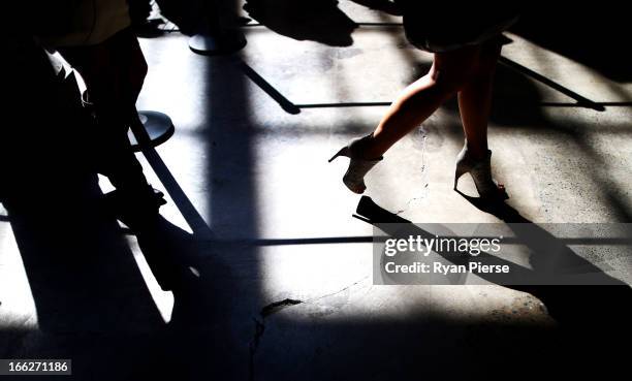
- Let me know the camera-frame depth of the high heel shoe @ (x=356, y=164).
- 2.19 meters.
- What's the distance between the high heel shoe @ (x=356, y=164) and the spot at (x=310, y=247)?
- 0.33 meters.
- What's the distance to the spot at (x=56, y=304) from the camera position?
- 1.98 meters.
